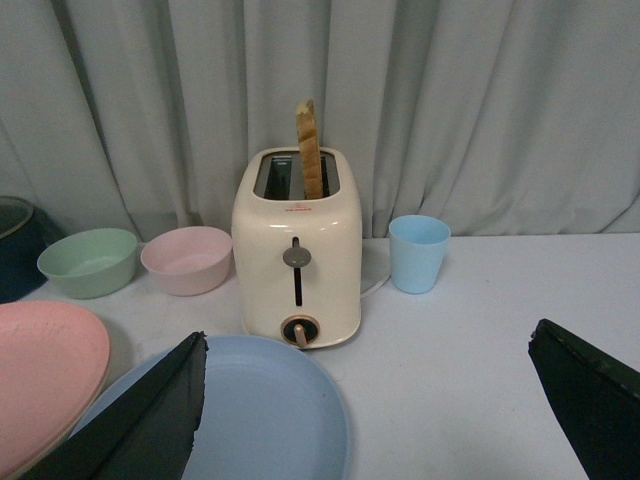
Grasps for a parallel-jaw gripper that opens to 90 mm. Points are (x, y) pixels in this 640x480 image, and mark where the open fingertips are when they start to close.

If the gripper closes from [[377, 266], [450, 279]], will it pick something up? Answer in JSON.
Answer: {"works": false, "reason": "misses"}

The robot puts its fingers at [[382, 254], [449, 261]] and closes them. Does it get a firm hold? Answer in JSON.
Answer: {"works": true}

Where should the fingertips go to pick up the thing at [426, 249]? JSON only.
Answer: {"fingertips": [[380, 254], [451, 265]]}

